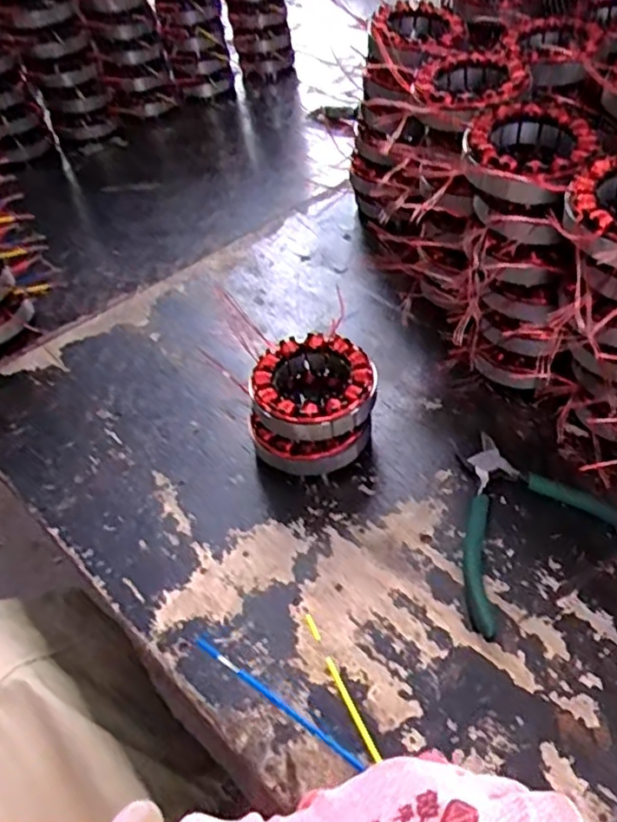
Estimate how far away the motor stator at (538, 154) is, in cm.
43.7
